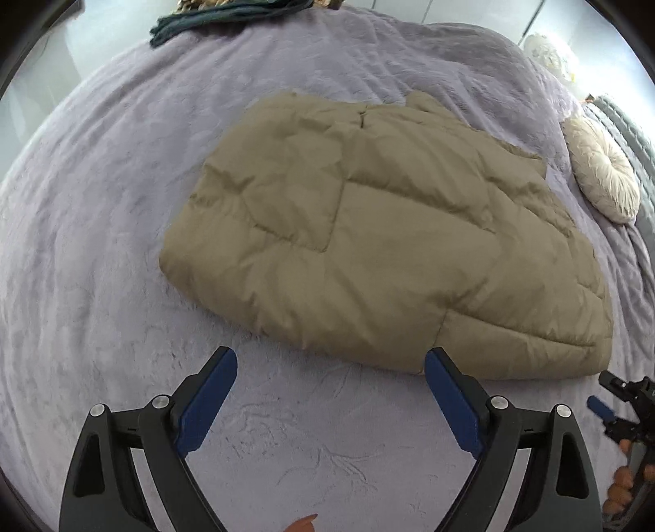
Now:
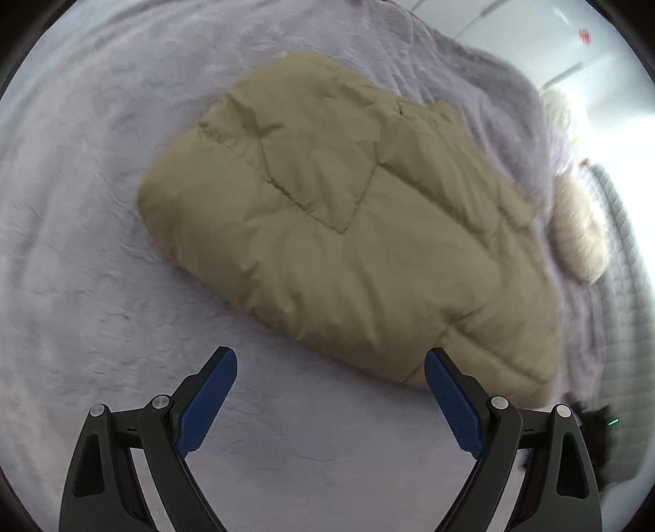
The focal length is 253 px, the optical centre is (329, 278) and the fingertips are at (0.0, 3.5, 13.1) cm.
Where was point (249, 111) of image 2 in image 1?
[224, 174]
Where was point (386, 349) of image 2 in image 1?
[383, 344]
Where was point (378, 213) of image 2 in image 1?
[351, 225]
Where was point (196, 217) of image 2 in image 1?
[202, 270]
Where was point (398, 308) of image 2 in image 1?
[385, 304]
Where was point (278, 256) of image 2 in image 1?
[272, 284]
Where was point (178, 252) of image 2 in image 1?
[199, 298]
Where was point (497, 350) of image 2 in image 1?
[514, 324]
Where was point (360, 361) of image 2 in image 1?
[368, 359]
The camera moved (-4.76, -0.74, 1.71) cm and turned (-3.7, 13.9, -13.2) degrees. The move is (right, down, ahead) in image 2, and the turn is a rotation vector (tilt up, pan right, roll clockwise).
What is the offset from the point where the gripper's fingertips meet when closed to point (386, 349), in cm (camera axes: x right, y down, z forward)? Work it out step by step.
Match in image 1: (383, 344)
Lens distortion: small
With the camera's turn undone = (383, 344) rotated by (3.7, -13.9, 13.2) degrees = (307, 329)
Shift in x = 307 - 386 = -79 px
Pixels from centre = 307 - 329 = -22 px
Depth = (focal length * move right - pixels from centre * move ahead) / shift = (253 * (-4.76) - (-22) * 1.71) / (-79) = (-1204.28 - (-37.62)) / (-79) = -1166.66 / (-79) = 14.8 cm
Right of the camera ~ 3.5 cm
Down from the camera ~ 4.3 cm
From the fingertips = (right, down, depth) - fingertips = (3.5, 4.3, 14.8) - (0.0, 3.5, 13.1) = (3.5, 0.8, 1.7) cm
Between the fingers? maybe
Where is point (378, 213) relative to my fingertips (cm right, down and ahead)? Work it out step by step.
Match in image 1: (351, 225)
Lens distortion: small
With the camera's turn undone = (351, 225) rotated by (3.7, -13.9, 13.2) degrees = (303, 207)
Shift in x = 303 - 378 = -75 px
Pixels from centre = 303 - 329 = -26 px
Depth = (focal length * move right - pixels from centre * move ahead) / shift = (253 * (-4.76) - (-26) * 1.71) / (-75) = (-1204.28 - (-44.46)) / (-75) = -1159.82 / (-75) = 15.5 cm
Right of the camera ~ 3.1 cm
Down from the camera ~ -4.1 cm
From the fingertips = (right, down, depth) - fingertips = (3.1, -4.1, 15.5) - (0.0, 3.5, 13.1) = (3.1, -7.6, 2.4) cm
Between the fingers? no
